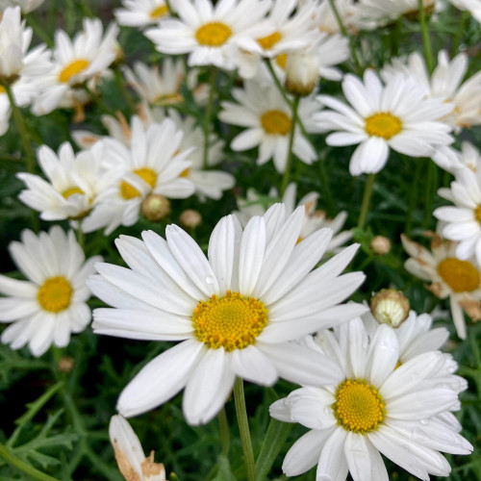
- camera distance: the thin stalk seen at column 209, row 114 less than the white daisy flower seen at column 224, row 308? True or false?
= False.
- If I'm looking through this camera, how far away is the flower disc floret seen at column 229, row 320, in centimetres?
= 18.4
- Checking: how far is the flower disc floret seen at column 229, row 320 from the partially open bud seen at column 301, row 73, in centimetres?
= 10.4
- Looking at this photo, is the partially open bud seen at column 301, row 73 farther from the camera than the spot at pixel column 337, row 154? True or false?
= False.
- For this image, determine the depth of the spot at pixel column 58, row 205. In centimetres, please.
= 26.1
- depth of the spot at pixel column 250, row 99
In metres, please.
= 0.316
